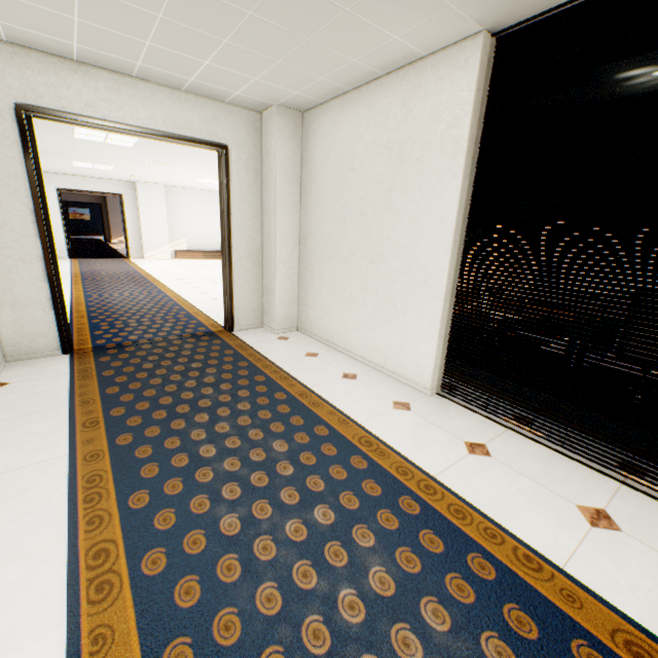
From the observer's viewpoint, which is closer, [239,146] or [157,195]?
[239,146]

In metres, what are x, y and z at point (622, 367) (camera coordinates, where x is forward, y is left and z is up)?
(2.19, -1.96, -0.26)

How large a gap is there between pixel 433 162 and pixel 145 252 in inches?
544

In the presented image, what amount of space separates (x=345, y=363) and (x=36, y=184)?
371 centimetres

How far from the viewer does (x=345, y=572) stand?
153cm

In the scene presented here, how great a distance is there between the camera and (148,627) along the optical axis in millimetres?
1276

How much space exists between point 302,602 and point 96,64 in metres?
4.81

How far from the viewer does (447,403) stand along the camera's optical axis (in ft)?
10.3

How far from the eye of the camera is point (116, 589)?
1.40m

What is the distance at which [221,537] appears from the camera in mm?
1664

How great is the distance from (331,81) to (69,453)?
158 inches

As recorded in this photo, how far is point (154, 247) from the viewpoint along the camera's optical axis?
13.8 meters

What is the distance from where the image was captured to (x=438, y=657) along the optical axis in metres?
1.23

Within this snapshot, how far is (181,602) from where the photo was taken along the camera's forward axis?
4.48ft

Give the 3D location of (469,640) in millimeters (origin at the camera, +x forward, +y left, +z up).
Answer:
(1292, -551, -1221)

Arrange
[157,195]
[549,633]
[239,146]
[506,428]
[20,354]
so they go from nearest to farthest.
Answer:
1. [549,633]
2. [506,428]
3. [20,354]
4. [239,146]
5. [157,195]

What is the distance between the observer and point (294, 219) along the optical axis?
467cm

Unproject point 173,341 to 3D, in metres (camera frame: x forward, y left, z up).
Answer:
(4.36, 2.07, -0.17)

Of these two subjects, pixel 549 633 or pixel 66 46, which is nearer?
pixel 549 633

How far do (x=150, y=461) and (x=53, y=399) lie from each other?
1419 millimetres

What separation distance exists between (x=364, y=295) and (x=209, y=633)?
3149 millimetres

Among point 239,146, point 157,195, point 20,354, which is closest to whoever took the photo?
point 20,354

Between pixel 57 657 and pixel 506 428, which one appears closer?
pixel 57 657
